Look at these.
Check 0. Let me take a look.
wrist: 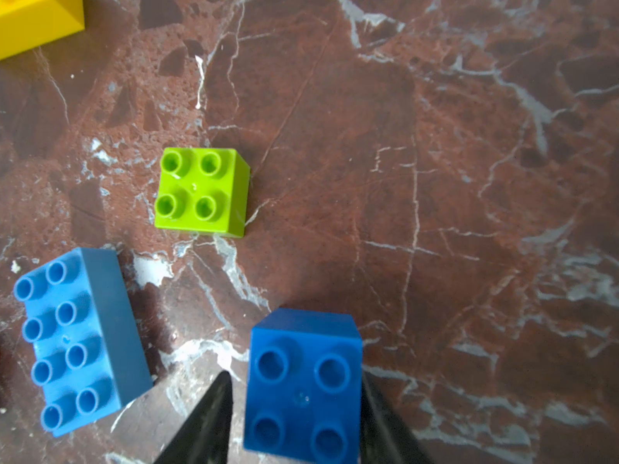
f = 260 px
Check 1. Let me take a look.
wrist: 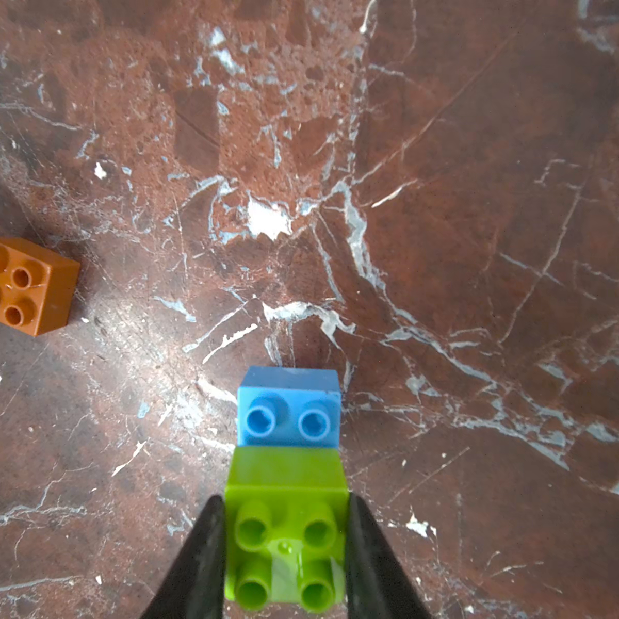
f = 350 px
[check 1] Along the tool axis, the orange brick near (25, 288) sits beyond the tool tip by 0.070 metres.
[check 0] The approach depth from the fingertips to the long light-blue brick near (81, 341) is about 0.012 metres.
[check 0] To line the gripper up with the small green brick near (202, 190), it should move 0.036 metres left and 0.056 metres up.
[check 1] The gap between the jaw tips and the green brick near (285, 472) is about 0.011 metres.
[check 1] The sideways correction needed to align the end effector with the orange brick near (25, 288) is 0.108 metres left.
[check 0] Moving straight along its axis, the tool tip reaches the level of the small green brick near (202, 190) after 0.038 metres.
